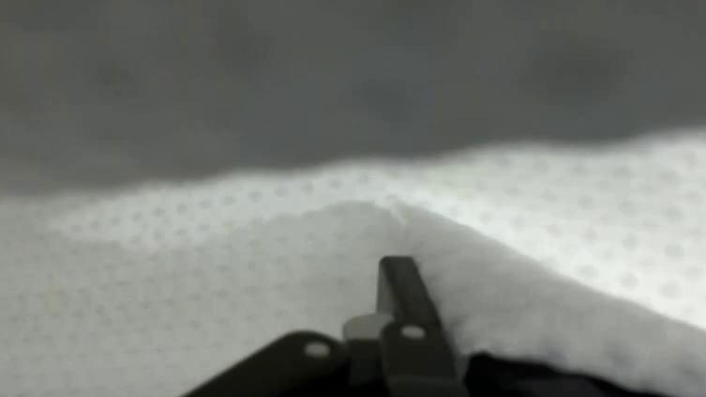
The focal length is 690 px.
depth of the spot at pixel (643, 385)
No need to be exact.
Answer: 116 mm
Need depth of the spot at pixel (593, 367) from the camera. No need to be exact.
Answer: 121 mm
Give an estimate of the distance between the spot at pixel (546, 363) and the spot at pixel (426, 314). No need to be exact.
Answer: 25 mm
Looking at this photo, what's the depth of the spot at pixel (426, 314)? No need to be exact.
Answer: 137 mm
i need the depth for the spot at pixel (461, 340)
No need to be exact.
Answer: 131 mm
